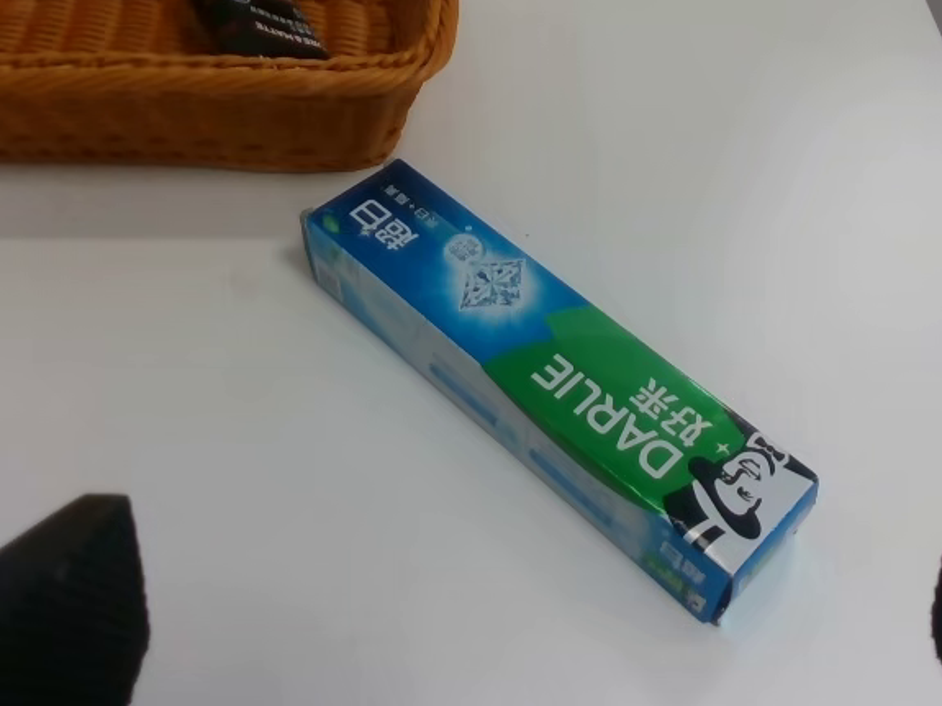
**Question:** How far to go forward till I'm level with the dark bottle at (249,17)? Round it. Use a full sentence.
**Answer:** Measured along the approach axis, the fingertips are short of the dark bottle at (249,17) by 40 cm.

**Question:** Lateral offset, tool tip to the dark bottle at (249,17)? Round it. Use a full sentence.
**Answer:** Measured left/right from the fingertips, the dark bottle at (249,17) sits 12 cm to the left.

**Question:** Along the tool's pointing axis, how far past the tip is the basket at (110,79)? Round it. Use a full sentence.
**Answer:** Counting only the direction the gripper points, the basket at (110,79) is ahead of the jaw tips by 33 cm.

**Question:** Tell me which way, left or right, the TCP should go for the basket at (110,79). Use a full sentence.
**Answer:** With respect to the fingers, the basket at (110,79) is located on the left.

